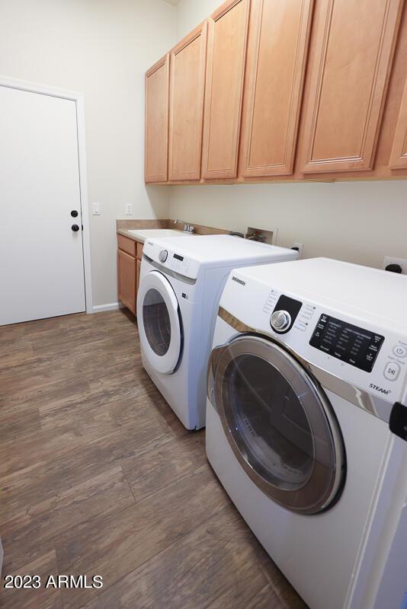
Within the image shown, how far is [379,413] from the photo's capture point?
2.09 ft

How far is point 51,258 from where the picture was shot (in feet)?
9.43

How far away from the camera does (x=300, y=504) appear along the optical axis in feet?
2.79

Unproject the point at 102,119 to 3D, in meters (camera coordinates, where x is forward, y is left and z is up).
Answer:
(2.78, 0.90, 1.66)

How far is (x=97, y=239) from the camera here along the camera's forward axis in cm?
305

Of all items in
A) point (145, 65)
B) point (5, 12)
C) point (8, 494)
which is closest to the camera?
point (8, 494)

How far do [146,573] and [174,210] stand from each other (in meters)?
2.95

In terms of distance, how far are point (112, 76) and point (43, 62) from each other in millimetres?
544

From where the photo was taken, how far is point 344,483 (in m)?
0.73

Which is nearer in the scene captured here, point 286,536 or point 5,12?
point 286,536

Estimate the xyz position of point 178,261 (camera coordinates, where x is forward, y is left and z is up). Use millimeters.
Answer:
(1486, 118, 206)

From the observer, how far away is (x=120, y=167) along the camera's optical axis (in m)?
2.98

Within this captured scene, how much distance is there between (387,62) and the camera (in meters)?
1.07

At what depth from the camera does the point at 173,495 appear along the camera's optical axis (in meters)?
1.33

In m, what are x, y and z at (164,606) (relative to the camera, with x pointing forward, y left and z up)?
(0.98, 0.12, -0.95)

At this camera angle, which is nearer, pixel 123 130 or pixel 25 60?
pixel 25 60

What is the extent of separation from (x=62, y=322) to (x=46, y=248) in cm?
70

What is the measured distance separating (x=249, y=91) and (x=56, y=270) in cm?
221

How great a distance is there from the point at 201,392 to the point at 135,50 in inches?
118

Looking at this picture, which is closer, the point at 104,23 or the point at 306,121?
the point at 306,121

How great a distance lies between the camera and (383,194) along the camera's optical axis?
1404 millimetres

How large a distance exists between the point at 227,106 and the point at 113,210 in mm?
1606

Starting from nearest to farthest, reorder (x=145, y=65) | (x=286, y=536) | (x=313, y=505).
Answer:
(x=313, y=505) < (x=286, y=536) < (x=145, y=65)
